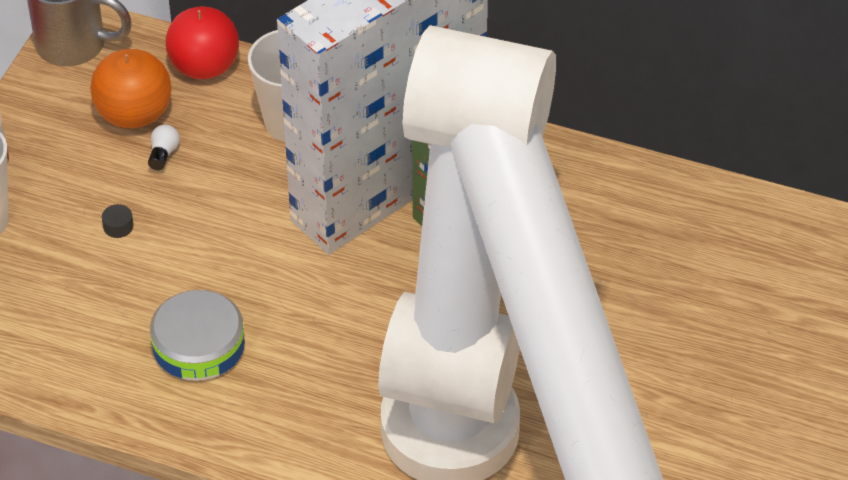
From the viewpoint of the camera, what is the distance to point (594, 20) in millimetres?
2682

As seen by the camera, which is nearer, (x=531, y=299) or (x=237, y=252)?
(x=531, y=299)

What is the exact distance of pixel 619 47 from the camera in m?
2.699

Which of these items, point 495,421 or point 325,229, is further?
point 325,229

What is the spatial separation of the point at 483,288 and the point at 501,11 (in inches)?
29.37

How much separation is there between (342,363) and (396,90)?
0.835 ft

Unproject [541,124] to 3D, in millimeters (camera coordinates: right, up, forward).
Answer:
(95, 93, 1984)

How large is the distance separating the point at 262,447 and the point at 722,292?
1.506 feet

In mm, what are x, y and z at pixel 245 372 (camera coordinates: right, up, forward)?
(-163, -121, 2242)

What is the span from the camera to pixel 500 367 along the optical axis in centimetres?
205.9

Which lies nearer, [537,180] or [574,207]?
[537,180]

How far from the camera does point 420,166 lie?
229.0 centimetres

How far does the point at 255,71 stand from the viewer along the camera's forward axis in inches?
92.95

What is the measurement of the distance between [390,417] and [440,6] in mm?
372

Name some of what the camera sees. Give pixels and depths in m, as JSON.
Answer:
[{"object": "bulb", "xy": [162, 145], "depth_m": 2.393}, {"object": "mug", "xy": [73, 29], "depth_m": 2.457}]

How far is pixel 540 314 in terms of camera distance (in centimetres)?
190.0

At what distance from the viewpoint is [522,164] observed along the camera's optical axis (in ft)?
6.318

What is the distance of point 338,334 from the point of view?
89.37 inches
